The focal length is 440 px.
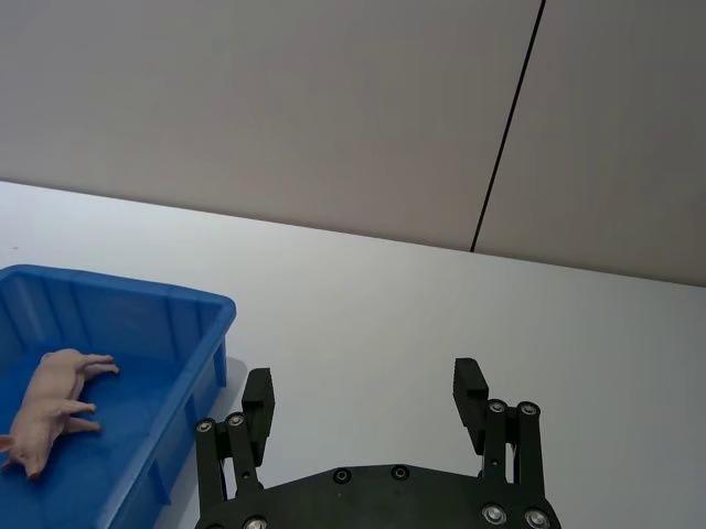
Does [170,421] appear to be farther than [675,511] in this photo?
No

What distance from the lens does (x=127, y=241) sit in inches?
19.54

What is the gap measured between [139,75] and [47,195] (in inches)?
8.31

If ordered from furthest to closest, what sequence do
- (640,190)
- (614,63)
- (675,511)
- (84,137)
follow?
(84,137)
(640,190)
(614,63)
(675,511)

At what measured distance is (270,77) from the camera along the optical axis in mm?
476

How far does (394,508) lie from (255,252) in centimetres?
42.5

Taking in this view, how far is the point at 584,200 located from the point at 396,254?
0.226m

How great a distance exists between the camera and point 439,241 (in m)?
0.561

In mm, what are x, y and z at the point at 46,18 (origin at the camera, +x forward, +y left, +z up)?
(474, 334, 272)

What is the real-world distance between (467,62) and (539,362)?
0.305 metres

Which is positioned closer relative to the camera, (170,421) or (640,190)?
(170,421)

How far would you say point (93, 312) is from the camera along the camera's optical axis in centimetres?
33.4

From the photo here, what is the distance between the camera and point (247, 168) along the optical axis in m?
0.541

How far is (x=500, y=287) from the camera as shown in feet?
1.629

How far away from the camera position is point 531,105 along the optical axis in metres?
0.453

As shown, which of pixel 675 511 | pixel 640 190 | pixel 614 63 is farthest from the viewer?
pixel 640 190

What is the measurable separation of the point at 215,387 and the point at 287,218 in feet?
0.954

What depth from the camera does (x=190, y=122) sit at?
519mm

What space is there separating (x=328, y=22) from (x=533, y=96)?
224mm

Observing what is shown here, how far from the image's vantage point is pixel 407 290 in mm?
476

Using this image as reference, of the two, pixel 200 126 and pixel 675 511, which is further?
pixel 200 126

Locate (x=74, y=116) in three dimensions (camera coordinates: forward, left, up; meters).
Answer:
(0.534, 0.343, 0.185)

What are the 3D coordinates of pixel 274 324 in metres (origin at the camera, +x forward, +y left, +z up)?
(0.411, 0.073, -0.056)
